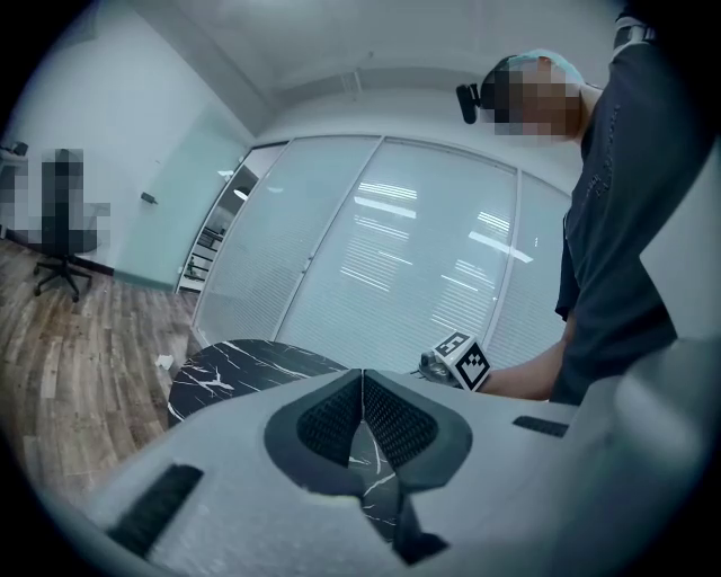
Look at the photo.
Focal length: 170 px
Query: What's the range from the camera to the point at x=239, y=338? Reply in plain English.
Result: The point at x=239, y=338 sits 109.7 cm from the camera.
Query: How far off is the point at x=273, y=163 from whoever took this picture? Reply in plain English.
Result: The point at x=273, y=163 lies at roughly 148.0 cm from the camera.
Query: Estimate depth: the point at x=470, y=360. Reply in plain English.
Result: The distance from the camera to the point at x=470, y=360 is 20.4 cm.
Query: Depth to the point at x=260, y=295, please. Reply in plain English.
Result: The distance between the lens and the point at x=260, y=295 is 111.4 cm.
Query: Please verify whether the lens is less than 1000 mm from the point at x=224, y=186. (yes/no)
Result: no
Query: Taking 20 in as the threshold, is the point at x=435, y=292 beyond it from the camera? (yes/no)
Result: yes
